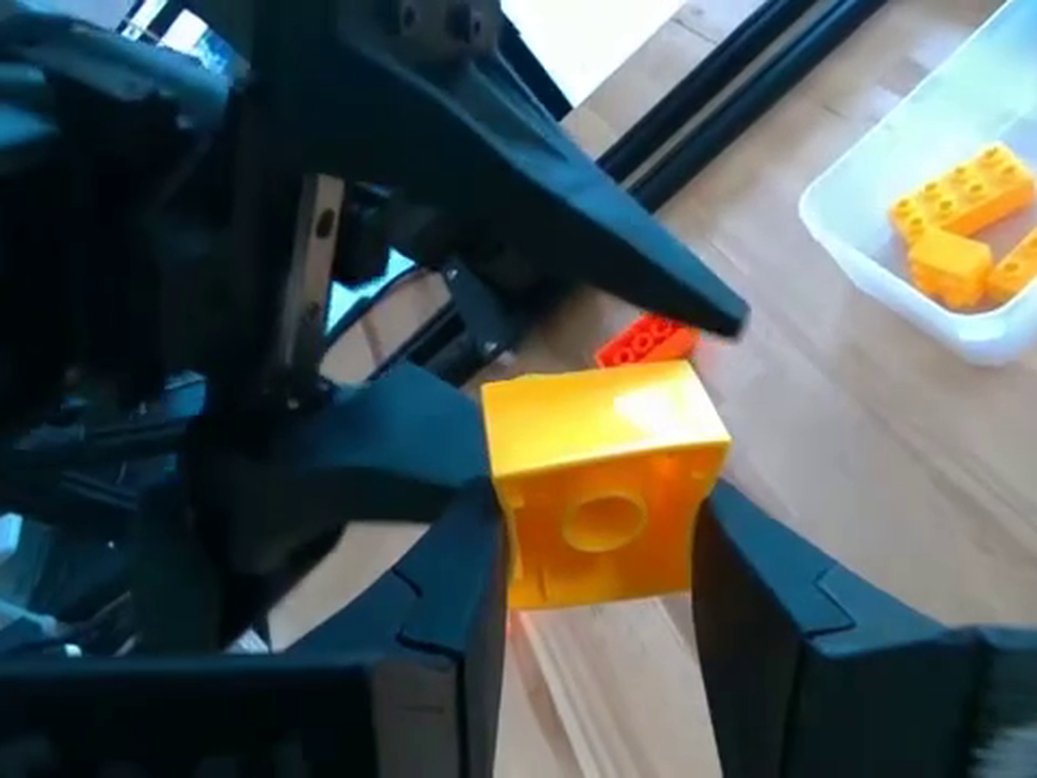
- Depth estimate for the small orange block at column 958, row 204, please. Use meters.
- About 0.377 m.
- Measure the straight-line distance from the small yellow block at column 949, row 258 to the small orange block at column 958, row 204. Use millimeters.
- I get 43 mm.
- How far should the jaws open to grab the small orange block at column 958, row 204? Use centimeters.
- Just about 3.4 cm.
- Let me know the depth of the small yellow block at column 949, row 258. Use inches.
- It's roughly 14.0 in from the lens.
